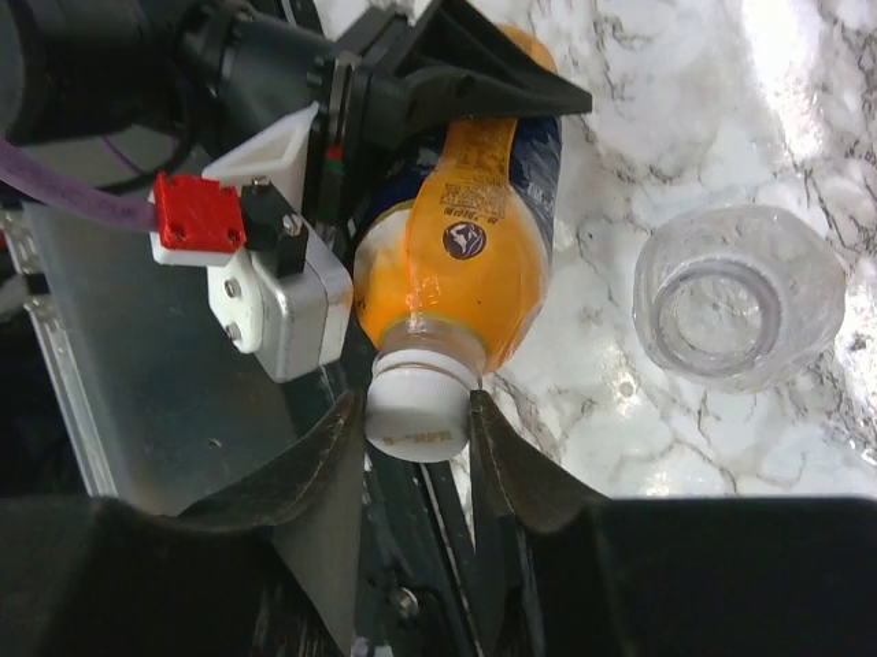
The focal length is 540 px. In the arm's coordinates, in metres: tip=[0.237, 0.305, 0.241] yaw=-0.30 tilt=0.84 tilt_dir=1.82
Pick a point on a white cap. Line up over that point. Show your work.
White cap: pixel (418, 390)
Going straight down, the gripper lands at: (420, 402)
Offset right in the picture ≈ 0.007 m
Offset up in the picture ≈ 0.007 m
Picture right, in the arm's axes = (cos(yaw), sin(yaw)) = (cos(-0.30), sin(-0.30)) = (0.955, -0.296)
Picture up, in the arm's axes = (-sin(yaw), cos(yaw)) = (0.296, 0.955)
Move = offset right × picture right + offset up × picture up = 0.007 × (0.955, -0.296) + 0.007 × (0.296, 0.955) = (0.009, 0.005) m
Goal = tip + move = (0.237, 0.305) + (0.009, 0.005) = (0.246, 0.310) m
Length of the move = √(0.009² + 0.005²) = 0.010 m
Lined up already (within 0.02 m)? 0.010 < 0.02, so yes
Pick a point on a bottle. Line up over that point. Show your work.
Bottle: pixel (452, 263)
Going straight down, the gripper lands at: (420, 402)
Offset right in the picture ≈ -0.001 m
Offset up in the picture ≈ 0.037 m
Picture right, in the arm's axes = (cos(yaw), sin(yaw)) = (cos(-0.30), sin(-0.30)) = (0.955, -0.296)
Picture up, in the arm's axes = (-sin(yaw), cos(yaw)) = (0.296, 0.955)
Move = offset right × picture right + offset up × picture up = -0.001 × (0.955, -0.296) + 0.037 × (0.296, 0.955) = (0.010, 0.036) m
Goal = tip + move = (0.237, 0.305) + (0.010, 0.036) = (0.247, 0.341) m
Length of the move = √(0.010² + 0.036²) = 0.037 m
Lined up already (within 0.02 m)? 0.037 ≥ 0.02, so no
